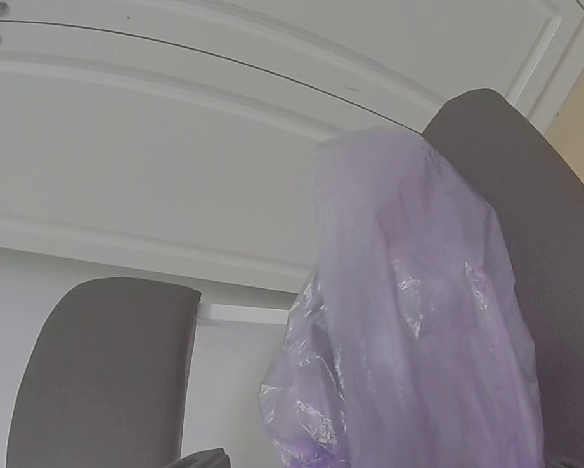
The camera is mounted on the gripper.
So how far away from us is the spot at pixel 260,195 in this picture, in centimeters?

59.1 cm

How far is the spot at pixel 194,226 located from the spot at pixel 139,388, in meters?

0.316 m

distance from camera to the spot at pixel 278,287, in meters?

0.695 m

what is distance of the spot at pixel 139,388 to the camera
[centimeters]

34.9 cm

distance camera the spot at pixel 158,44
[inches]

18.0 in

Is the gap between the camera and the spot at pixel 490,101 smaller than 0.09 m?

no

